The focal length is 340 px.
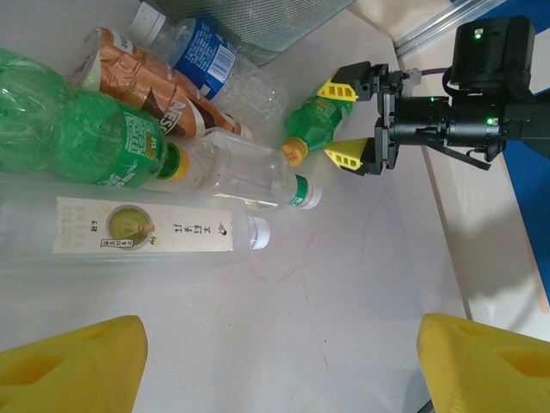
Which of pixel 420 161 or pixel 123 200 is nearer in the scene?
pixel 123 200

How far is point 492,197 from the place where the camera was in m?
0.703

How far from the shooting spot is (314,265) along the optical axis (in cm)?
41.0

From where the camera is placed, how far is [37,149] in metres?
0.176

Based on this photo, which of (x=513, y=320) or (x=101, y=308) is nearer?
(x=101, y=308)

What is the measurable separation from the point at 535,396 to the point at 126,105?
241mm

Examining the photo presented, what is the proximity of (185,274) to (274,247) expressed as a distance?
0.363 ft

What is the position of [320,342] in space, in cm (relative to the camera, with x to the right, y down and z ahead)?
(5.2, 15.4, 38.5)

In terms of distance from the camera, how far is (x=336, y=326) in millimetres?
409

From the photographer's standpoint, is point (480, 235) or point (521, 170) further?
point (480, 235)

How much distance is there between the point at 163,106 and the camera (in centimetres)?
26.7

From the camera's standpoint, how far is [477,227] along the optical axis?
0.724 m

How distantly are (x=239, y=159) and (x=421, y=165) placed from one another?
54.1cm

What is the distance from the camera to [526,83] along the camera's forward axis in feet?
1.065

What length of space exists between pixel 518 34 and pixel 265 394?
16.28 inches

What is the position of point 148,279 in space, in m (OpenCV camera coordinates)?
(-0.102, 0.059, 0.275)

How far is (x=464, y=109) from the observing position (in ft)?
1.119

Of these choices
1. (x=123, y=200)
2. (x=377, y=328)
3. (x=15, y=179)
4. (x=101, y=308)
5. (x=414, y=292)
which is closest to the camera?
(x=15, y=179)

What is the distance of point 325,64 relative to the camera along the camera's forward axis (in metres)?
0.553

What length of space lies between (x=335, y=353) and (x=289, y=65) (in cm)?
38.7

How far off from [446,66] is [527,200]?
34.6 centimetres

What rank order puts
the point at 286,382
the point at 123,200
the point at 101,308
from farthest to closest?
the point at 286,382 → the point at 101,308 → the point at 123,200

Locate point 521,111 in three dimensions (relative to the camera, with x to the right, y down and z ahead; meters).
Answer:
(0.228, -0.087, 0.309)
